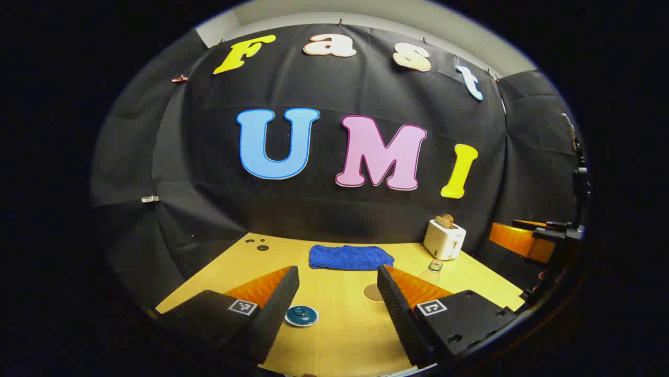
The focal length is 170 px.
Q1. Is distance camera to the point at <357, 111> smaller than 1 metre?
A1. yes

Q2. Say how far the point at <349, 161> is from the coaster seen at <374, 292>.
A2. approx. 0.545 metres

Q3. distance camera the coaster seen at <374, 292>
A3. approx. 0.425 metres

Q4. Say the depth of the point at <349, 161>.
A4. approx. 0.632 metres

